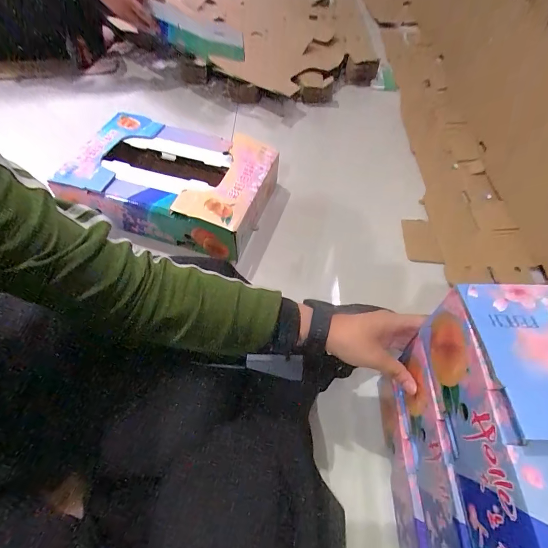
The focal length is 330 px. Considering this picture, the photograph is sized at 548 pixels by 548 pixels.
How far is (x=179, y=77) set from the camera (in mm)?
1001

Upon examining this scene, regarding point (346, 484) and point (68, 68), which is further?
point (68, 68)

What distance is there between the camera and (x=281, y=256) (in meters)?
1.063

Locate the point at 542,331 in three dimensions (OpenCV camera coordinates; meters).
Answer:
(0.213, 0.046, 0.265)

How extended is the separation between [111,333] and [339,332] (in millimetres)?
253

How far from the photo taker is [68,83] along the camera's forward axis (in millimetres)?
1047

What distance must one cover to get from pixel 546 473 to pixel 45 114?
178.8 cm

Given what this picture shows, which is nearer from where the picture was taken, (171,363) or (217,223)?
(171,363)

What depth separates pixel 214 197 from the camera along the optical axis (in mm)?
605

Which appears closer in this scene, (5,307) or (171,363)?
(5,307)

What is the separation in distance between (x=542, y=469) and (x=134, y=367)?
0.356m

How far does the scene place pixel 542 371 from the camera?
0.245 metres

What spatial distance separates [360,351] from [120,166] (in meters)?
0.565

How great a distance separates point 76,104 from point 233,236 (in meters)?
1.216

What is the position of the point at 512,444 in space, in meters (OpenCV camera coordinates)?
(0.164, 0.117, 0.229)

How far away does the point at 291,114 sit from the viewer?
87.8 cm

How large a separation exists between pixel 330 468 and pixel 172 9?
3.515 ft

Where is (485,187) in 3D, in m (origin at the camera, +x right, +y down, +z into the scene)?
(0.522, -0.214, 0.822)

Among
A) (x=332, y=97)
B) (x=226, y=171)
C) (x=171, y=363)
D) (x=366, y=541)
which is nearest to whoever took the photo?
(x=171, y=363)

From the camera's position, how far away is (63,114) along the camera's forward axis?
1.363m

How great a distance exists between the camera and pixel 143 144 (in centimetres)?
69.1

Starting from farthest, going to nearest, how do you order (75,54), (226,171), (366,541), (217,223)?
(75,54), (226,171), (217,223), (366,541)

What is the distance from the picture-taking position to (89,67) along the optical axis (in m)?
1.004
